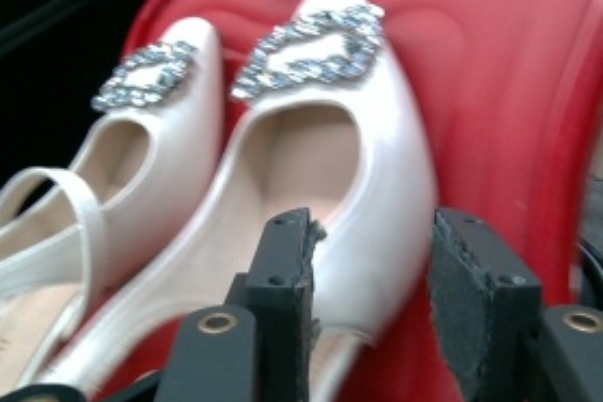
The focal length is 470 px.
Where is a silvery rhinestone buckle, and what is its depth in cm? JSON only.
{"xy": [167, 57], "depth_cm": 21.9}
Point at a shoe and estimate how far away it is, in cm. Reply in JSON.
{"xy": [50, 262], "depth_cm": 17.7}
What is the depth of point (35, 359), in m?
0.188
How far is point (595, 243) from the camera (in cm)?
135.2
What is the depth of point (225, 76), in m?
0.251
